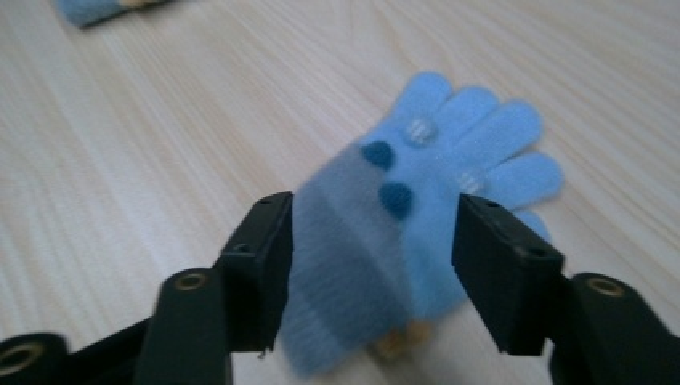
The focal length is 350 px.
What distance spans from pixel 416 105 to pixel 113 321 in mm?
145

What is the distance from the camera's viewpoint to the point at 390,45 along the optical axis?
16.6 centimetres

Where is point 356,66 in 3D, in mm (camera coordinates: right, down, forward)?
(8, -59, 163)

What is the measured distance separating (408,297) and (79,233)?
0.429ft

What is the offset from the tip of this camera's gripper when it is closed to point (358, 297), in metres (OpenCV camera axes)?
(-0.002, 0.029, 0.005)

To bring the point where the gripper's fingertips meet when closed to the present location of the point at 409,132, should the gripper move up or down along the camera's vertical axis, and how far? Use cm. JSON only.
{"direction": "up", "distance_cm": 3.1}

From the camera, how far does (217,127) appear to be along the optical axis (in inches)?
6.05

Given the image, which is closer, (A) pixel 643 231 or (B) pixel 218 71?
(A) pixel 643 231

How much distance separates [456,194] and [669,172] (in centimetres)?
9.2

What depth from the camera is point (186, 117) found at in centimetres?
15.6

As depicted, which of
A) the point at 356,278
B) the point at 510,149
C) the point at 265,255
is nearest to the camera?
the point at 265,255

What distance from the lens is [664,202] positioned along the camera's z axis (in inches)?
5.37

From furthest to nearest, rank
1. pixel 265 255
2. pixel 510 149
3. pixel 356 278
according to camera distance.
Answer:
pixel 510 149
pixel 356 278
pixel 265 255

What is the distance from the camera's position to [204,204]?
141mm

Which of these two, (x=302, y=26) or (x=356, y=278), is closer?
(x=356, y=278)

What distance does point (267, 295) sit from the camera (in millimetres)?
71

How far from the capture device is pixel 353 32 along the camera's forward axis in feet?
0.557

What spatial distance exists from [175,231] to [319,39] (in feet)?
0.361

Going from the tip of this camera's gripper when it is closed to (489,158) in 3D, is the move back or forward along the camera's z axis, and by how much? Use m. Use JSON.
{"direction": "forward", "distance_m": 0.026}

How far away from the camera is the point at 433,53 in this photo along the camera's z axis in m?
0.164

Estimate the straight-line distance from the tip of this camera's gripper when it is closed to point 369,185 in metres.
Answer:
0.018

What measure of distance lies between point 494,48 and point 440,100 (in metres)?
0.045

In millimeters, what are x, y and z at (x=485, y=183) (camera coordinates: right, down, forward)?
(56, -3, 134)

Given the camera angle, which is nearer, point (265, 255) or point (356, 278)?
point (265, 255)

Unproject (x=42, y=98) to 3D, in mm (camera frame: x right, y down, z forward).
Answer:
(-139, -44, 162)

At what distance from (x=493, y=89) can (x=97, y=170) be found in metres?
0.177

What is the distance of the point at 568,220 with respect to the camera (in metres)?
0.135
